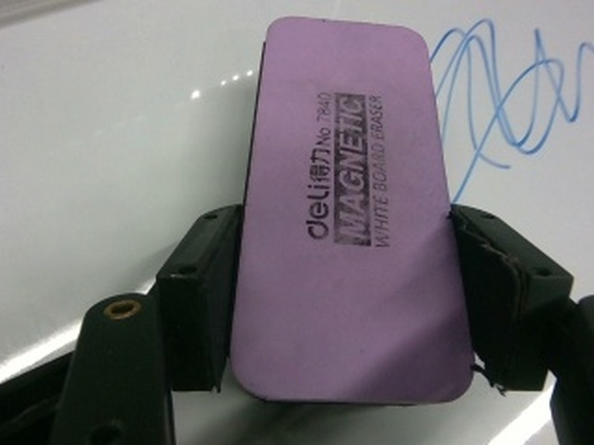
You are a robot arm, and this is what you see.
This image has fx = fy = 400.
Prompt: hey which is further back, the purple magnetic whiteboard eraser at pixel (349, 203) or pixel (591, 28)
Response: It would be pixel (591, 28).

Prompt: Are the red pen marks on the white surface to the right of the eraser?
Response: Yes, but they're blue, not red.

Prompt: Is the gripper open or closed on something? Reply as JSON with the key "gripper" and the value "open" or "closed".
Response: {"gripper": "closed"}

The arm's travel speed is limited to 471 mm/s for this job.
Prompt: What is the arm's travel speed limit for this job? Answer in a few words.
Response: 471 mm/s

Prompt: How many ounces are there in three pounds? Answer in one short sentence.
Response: There are 48 ounces in three pounds.

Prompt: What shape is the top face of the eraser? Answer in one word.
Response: Rectangular

